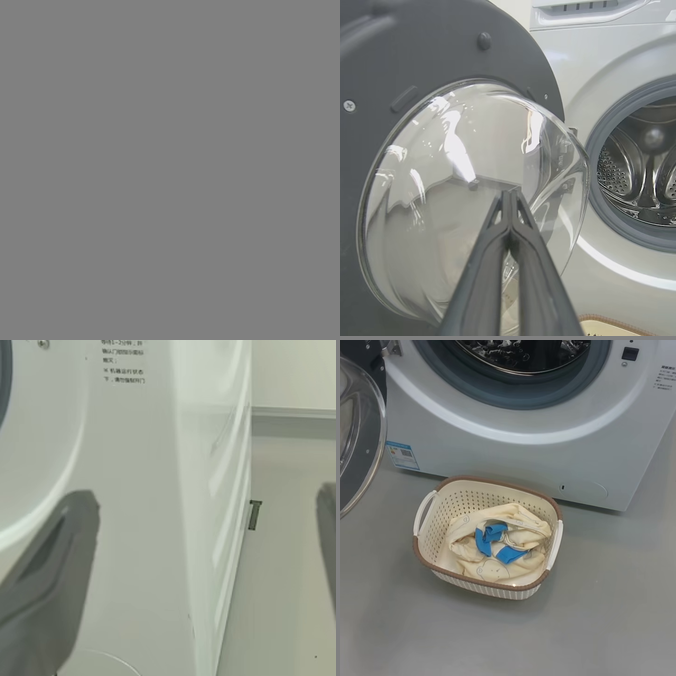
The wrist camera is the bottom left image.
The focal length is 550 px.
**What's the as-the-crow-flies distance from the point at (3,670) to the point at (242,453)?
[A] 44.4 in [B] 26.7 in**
B

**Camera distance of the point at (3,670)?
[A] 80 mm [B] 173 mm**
A

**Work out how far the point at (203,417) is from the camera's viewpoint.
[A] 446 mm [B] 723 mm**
A

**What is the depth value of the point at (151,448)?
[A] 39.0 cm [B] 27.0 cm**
A

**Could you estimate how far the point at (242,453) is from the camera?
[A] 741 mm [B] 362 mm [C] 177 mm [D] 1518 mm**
A

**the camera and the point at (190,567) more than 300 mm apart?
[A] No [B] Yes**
B

